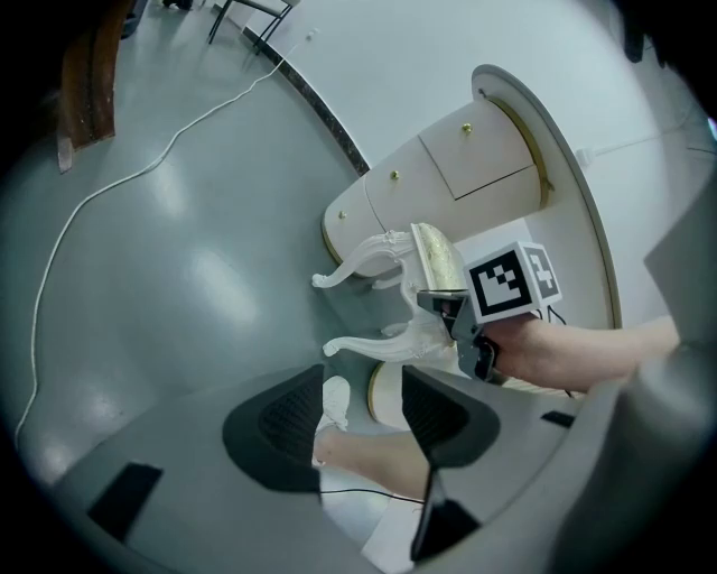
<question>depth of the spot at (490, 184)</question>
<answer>Roughly 30.5 centimeters from the viewpoint.</answer>
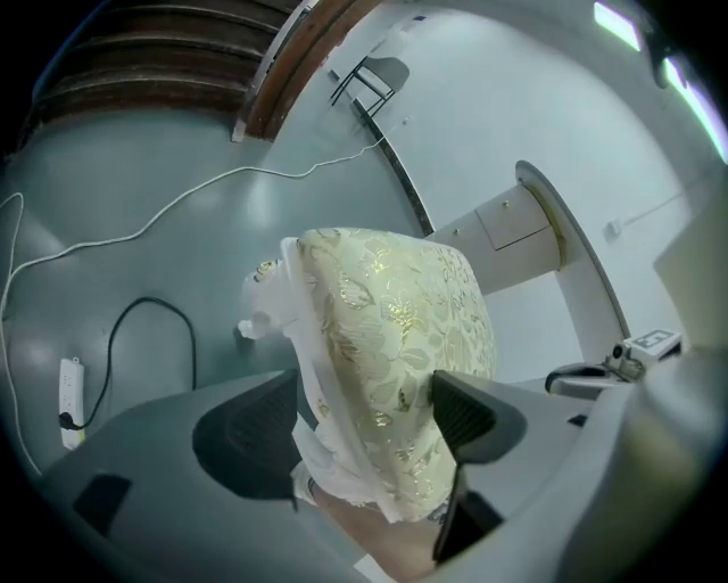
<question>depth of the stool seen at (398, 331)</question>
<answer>Roughly 9.3 centimeters from the viewpoint.</answer>
